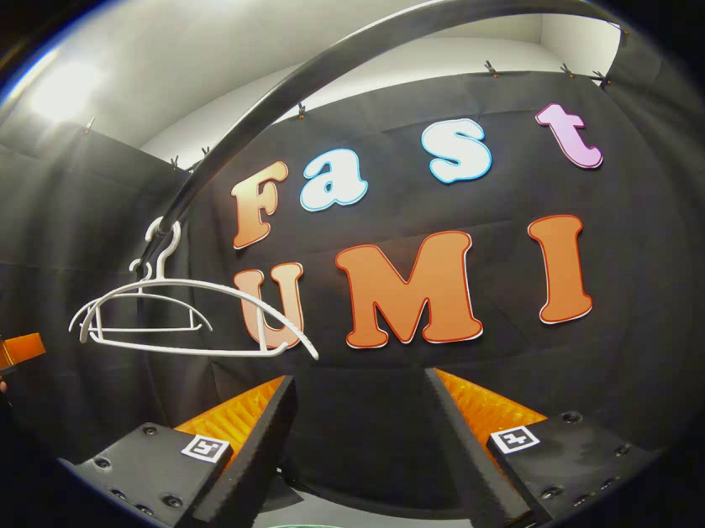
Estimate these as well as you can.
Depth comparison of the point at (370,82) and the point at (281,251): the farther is the point at (370,82).
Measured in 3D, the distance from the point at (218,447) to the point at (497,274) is 708 millimetres.
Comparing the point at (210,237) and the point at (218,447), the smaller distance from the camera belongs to the point at (218,447).
